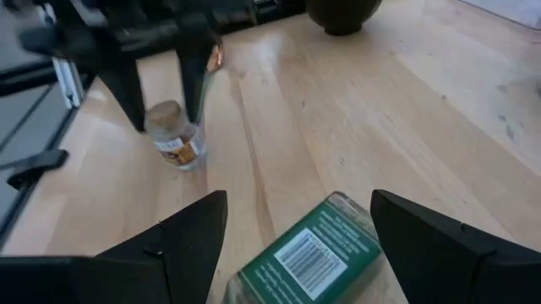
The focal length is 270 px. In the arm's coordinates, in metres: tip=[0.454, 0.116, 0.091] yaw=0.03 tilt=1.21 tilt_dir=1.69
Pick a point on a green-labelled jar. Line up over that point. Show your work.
Green-labelled jar: at (313, 248)
Where the gripper would land: (312, 250)
Offset right in the picture ≈ 0.000 m
Offset up in the picture ≈ 0.001 m
Picture right, in the arm's axes = (cos(yaw), sin(yaw)) = (cos(0.03), sin(0.03)) = (1.000, 0.030)
Picture up, in the arm's axes = (-sin(yaw), cos(yaw)) = (-0.030, 1.000)
Move = offset right × picture right + offset up × picture up = 0.000 × (1.000, 0.030) + 0.001 × (-0.030, 1.000) = (0.000, 0.001) m
Target = tip + move = (0.454, 0.116) + (0.000, 0.001) = (0.454, 0.117) m
Distance to move = √(0.000² + 0.001²) = 0.001 m
Lined up before moving (within 0.02 m)? 0.001 < 0.02, so yes
